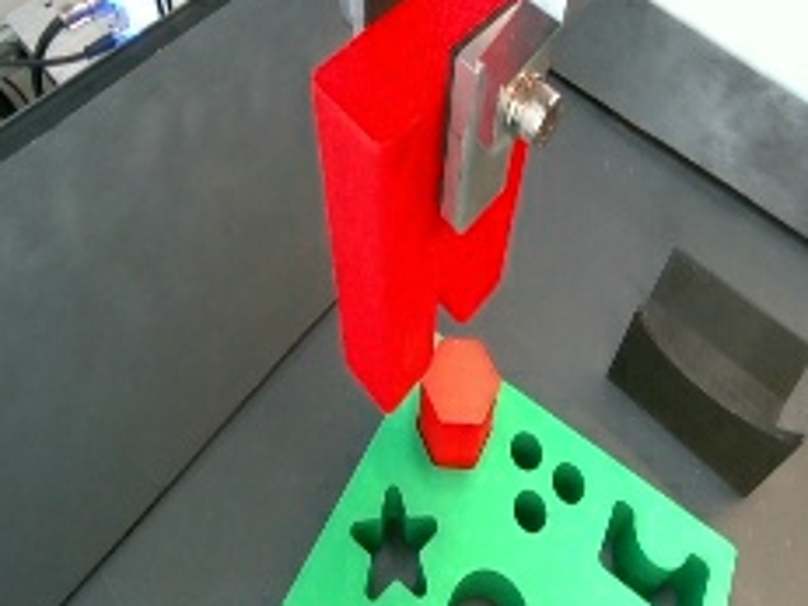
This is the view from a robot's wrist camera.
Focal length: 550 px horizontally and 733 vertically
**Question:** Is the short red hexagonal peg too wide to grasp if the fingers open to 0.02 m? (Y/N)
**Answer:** Y.

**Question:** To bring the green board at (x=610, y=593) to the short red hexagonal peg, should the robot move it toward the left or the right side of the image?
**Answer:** left

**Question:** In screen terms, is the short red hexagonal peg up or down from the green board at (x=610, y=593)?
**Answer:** up

